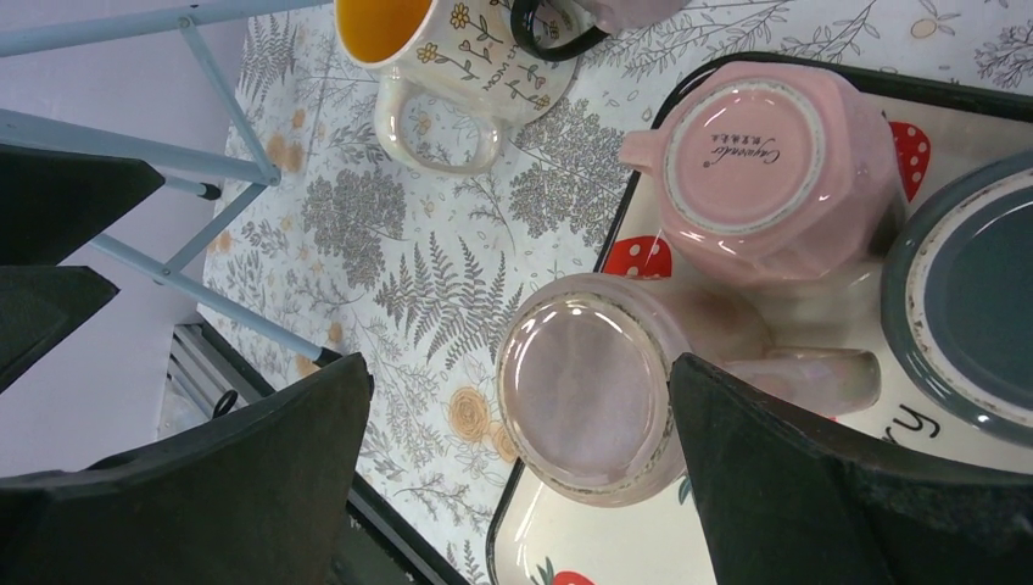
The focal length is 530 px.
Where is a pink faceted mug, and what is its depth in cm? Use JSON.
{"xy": [769, 155], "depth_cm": 15.7}
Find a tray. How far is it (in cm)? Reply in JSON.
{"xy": [564, 542], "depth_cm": 32.7}
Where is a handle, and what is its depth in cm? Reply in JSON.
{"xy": [400, 90], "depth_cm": 27.1}
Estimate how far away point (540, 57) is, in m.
0.277
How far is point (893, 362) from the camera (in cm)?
22.7
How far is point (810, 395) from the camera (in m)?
0.166
